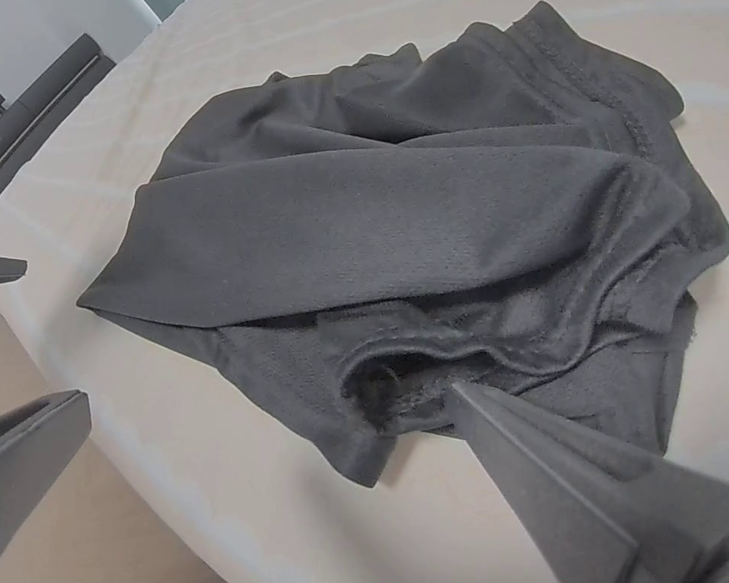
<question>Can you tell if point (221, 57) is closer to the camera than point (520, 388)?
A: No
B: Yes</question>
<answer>A: No</answer>
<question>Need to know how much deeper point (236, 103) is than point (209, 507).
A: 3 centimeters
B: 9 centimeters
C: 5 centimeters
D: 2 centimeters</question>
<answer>B: 9 centimeters</answer>
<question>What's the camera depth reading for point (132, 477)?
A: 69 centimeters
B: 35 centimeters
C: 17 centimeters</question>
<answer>C: 17 centimeters</answer>
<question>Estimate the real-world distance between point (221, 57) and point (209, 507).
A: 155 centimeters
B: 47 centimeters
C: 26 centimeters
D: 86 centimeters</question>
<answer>B: 47 centimeters</answer>
